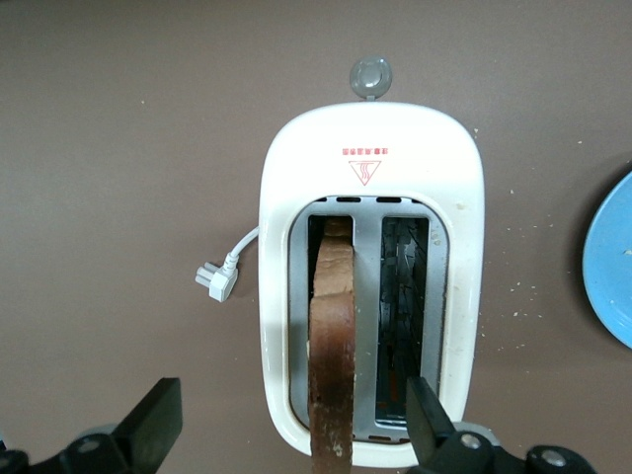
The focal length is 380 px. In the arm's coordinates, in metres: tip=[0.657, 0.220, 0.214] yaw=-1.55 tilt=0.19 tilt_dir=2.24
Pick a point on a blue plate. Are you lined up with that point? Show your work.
Blue plate: pixel (608, 241)
Going straight down, the gripper lands at: (343, 258)
Offset right in the picture ≈ 0.234 m
Offset up in the picture ≈ 0.021 m
Picture right, in the arm's axes = (cos(yaw), sin(yaw)) = (cos(-1.55), sin(-1.55)) = (0.021, -1.000)
Picture up, in the arm's axes = (-sin(yaw), cos(yaw)) = (1.000, 0.021)
Move = offset right × picture right + offset up × picture up = 0.234 × (0.021, -1.000) + 0.021 × (1.000, 0.021) = (0.026, -0.234) m
Goal = tip + move = (0.657, 0.220) + (0.026, -0.234) = (0.683, -0.014) m
Length of the move = √(0.026² + (-0.234)²) = 0.235 m
Lined up (within 0.02 m)? 0.235 ≥ 0.02, so no
